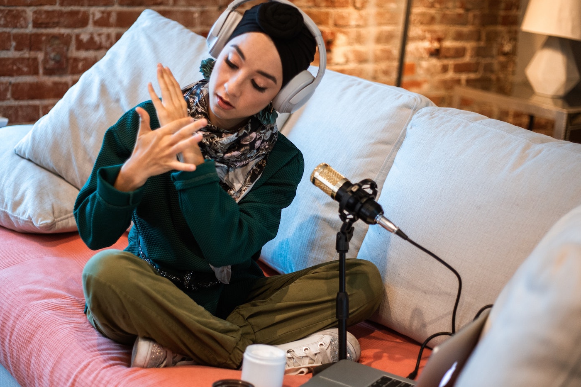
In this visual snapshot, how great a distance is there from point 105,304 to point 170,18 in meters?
1.66

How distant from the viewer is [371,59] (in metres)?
3.15

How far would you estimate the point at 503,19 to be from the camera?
3336 millimetres

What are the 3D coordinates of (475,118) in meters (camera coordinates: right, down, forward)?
(0.43, -0.18, 1.52)

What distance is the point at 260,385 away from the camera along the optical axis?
1.11 m

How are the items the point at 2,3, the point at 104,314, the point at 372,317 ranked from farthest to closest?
the point at 2,3
the point at 372,317
the point at 104,314

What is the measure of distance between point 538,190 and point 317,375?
567mm

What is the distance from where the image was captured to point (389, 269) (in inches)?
56.9

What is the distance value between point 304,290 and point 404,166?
368 millimetres

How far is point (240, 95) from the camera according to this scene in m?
1.22

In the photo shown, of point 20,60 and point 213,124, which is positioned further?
point 20,60

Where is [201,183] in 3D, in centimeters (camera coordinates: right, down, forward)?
(-16, -2, 115)

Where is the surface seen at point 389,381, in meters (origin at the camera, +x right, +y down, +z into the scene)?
(0.18, 0.34, 1.17)

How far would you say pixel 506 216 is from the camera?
130 centimetres

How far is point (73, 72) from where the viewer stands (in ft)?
7.88

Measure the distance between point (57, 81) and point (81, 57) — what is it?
0.13m

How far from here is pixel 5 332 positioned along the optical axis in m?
1.34

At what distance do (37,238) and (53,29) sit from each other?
0.92 meters

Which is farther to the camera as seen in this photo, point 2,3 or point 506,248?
point 2,3

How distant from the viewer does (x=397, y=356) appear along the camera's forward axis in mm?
1369

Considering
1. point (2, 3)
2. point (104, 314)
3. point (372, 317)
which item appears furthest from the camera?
point (2, 3)

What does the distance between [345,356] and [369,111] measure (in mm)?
637
